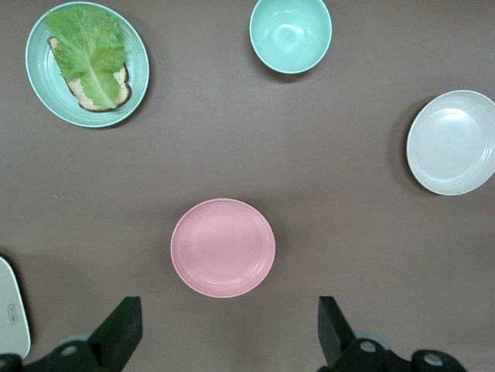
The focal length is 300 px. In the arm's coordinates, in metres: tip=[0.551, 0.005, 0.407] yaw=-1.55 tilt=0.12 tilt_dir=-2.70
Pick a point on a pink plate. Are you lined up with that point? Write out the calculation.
Pink plate: pixel (222, 247)
Going straight down, the gripper lands at: (233, 178)
Offset right in the picture ≈ -0.026 m
Offset up in the picture ≈ -0.134 m
Picture right, in the arm's axes = (cos(yaw), sin(yaw)) = (cos(-1.55), sin(-1.55)) = (0.021, -1.000)
Picture up, in the arm's axes = (-sin(yaw), cos(yaw)) = (1.000, 0.021)
Move = offset right × picture right + offset up × picture up = -0.026 × (0.021, -1.000) + (-0.134) × (1.000, 0.021) = (-0.135, 0.023) m
New position = tip + move = (0.551, 0.005) + (-0.135, 0.023) = (0.416, 0.028) m
Distance to move = √((-0.135)² + 0.023²) = 0.137 m
Lined up (within 0.02 m)? 0.137 ≥ 0.02, so no
